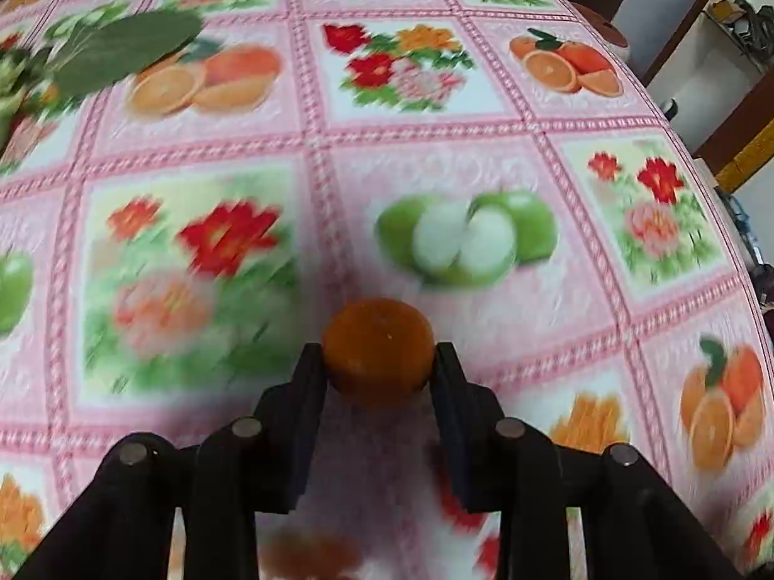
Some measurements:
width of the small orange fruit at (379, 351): 1.3 inches
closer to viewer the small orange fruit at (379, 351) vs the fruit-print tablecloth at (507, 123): the small orange fruit
